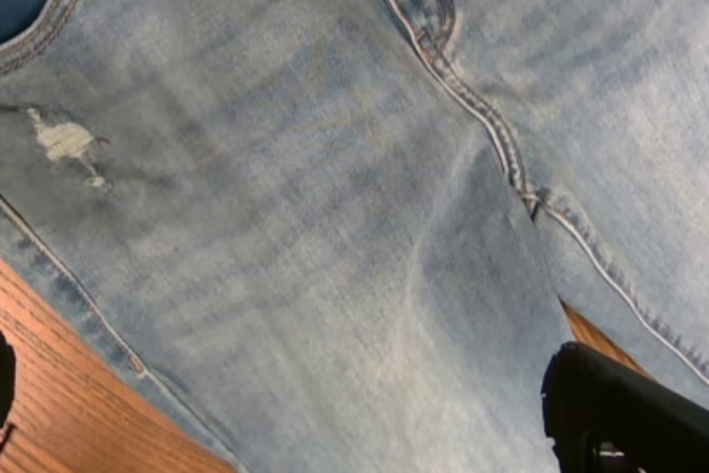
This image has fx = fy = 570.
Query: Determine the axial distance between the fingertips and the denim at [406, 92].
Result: around 7.4 in
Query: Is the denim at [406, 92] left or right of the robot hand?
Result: right
